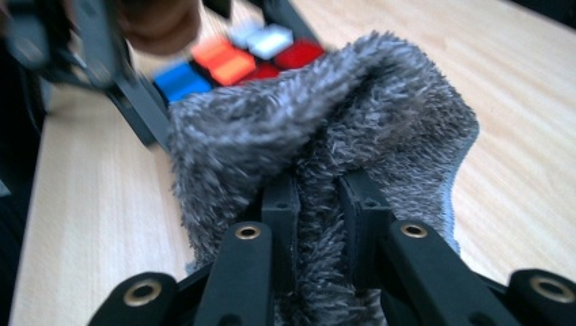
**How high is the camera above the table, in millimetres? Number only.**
172

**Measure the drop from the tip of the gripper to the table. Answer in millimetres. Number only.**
82

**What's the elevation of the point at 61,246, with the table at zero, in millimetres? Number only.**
0

